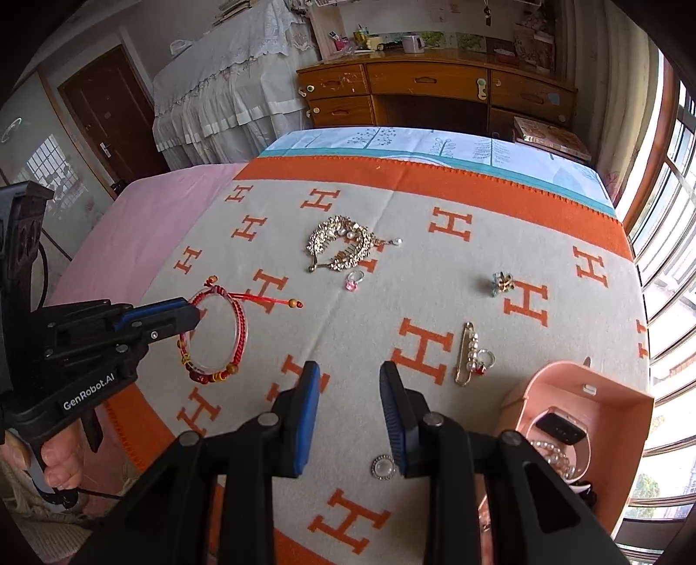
Input: What distance is point (334, 387) from the camera at? Answer in millimeters. A rough figure will do.
Output: 206
Input: Tell me: point (315, 249) or point (281, 505), which is nearer the camera?
Output: point (281, 505)
Input: Need depth of point (307, 311) from the camera. Answer in millimeters. A rough figure will do.
Output: 250
Input: From the camera, how far is point (338, 158)? Answer in millimeters. A rough figure will do.
Output: 390
Input: Tell me if point (382, 243) is beyond 100 millimeters from the camera.
Output: Yes.
